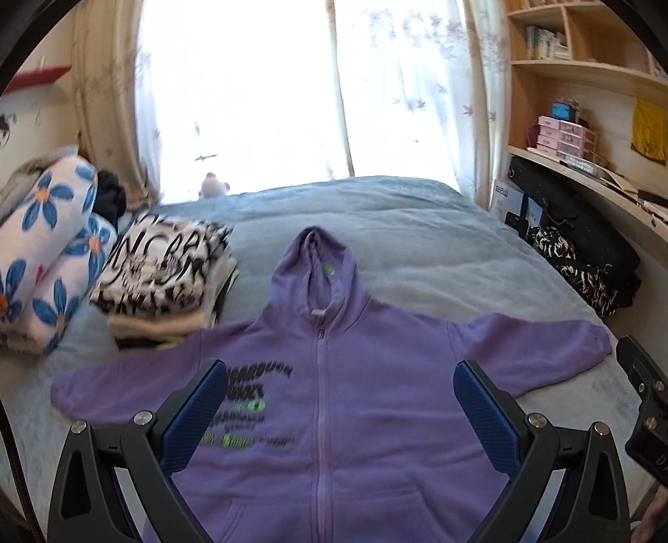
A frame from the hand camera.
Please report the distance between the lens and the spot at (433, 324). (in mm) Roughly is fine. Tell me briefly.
Maybe 476mm.
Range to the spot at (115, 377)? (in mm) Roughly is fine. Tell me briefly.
About 378mm from the camera.
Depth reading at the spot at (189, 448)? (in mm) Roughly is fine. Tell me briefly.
66mm or so.
